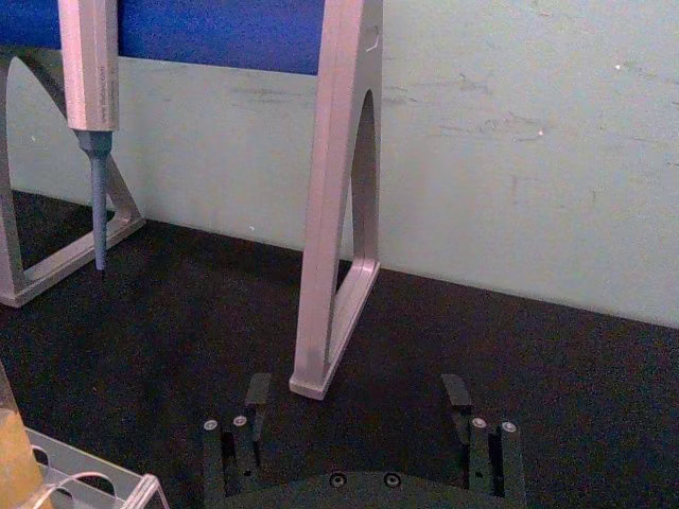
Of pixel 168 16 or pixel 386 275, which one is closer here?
pixel 168 16

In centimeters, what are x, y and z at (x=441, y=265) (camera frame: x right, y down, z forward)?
(10.2, 1.1, 40.8)

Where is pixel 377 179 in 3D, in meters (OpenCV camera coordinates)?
(0.032, -0.060, 0.335)

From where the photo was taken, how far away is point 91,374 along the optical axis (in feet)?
1.001

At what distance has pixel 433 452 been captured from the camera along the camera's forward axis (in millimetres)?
264

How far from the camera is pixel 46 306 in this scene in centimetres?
36.5

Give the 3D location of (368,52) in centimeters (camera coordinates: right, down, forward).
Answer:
(1.8, -11.3, 23.2)

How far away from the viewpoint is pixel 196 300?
378 mm

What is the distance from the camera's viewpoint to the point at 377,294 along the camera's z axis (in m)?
0.388

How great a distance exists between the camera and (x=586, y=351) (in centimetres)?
33.7

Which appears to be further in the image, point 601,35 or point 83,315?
point 83,315

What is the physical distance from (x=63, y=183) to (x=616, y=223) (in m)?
0.612

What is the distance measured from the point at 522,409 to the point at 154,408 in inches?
10.00

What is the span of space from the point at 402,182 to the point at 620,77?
176 mm

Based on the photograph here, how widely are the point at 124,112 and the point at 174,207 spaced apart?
0.366 feet

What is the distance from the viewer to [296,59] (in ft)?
0.755

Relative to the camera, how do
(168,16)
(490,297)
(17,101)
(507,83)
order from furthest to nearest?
(17,101), (490,297), (507,83), (168,16)

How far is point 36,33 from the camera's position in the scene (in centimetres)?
28.1

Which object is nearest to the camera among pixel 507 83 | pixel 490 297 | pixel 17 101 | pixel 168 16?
pixel 168 16

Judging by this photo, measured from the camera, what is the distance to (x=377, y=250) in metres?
0.389

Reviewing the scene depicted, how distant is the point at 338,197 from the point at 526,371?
0.204 meters

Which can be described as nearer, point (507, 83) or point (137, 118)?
point (507, 83)

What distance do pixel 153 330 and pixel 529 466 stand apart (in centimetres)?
29.4
